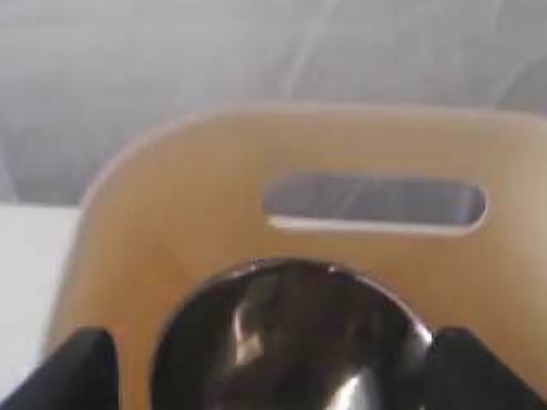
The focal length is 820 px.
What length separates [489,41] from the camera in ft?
1.340

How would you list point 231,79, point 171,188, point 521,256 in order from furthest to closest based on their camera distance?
point 231,79
point 521,256
point 171,188

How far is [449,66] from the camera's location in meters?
0.422

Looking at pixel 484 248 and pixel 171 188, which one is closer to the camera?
pixel 171 188

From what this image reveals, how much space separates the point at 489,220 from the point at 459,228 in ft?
0.040

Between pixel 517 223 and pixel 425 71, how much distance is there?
0.523ft

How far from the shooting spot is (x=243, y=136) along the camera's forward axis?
25.8 cm

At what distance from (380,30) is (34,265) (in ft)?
0.681

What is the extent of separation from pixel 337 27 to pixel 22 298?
20.2 cm

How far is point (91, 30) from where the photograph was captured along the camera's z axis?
0.413 meters

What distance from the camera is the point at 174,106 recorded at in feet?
1.472

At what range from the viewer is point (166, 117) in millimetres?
457

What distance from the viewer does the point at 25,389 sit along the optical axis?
97mm

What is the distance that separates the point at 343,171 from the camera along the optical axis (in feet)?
0.894

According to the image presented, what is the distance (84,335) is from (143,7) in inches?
12.35

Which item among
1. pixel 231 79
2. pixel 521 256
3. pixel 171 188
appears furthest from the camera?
pixel 231 79

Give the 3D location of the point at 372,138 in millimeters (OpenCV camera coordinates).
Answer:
(31, -21, 261)

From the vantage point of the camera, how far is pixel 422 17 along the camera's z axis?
15.74 inches

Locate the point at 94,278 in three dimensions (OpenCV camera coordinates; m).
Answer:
(-0.052, 0.021, 0.239)

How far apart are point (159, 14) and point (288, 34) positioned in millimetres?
65

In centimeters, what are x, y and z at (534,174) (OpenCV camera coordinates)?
(8.5, -1.0, 27.0)

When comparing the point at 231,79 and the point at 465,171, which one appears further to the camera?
the point at 231,79
